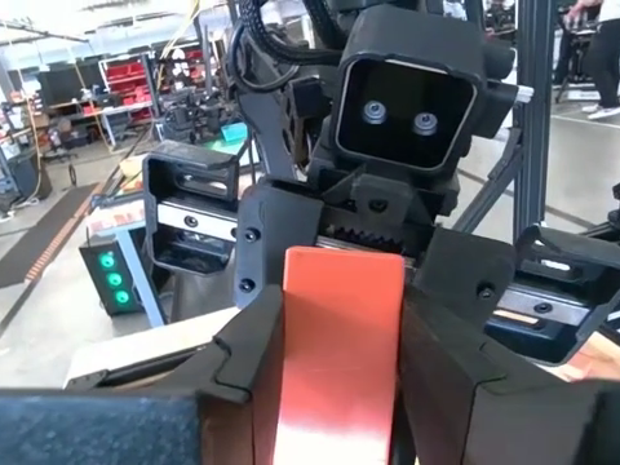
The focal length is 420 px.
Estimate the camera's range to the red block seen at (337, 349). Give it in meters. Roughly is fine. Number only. 0.10
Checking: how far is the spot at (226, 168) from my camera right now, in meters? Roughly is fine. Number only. 0.17
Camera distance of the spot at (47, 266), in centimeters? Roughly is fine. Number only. 339
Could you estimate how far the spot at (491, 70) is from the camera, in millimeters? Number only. 144
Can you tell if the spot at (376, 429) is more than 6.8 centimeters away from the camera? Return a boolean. True
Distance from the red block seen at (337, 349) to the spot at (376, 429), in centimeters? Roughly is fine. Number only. 2
